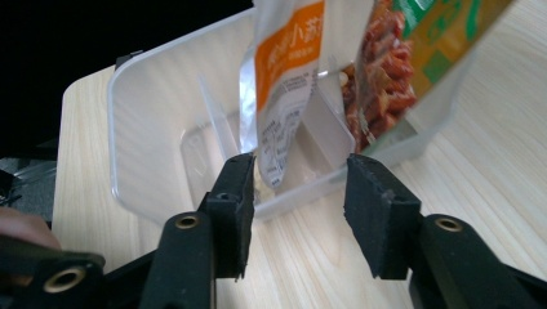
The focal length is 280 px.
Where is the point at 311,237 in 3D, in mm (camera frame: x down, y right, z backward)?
(65, 30, -220)

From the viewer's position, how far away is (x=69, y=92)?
37.2cm

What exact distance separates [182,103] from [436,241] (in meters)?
0.251

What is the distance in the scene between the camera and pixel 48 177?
114.6 cm

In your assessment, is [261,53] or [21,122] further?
[21,122]

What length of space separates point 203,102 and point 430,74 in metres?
0.200

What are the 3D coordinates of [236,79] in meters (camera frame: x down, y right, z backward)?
(-0.072, -0.035, -0.269)

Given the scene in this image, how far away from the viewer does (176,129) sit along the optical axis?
28.4 cm

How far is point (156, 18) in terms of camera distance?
29.18 inches

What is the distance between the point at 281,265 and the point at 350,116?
0.140 meters

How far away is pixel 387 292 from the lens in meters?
0.192

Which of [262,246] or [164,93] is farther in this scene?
[164,93]

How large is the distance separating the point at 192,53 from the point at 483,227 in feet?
0.857

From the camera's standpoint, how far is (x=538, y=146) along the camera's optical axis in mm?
224

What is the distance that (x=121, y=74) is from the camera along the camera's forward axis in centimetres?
21.9

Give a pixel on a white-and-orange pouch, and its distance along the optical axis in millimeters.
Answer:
(290, 77), 183 millimeters

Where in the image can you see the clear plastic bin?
(147, 121)

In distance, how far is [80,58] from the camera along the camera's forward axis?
30.94 inches

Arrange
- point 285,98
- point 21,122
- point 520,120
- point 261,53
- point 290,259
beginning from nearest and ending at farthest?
point 261,53 < point 285,98 < point 290,259 < point 520,120 < point 21,122
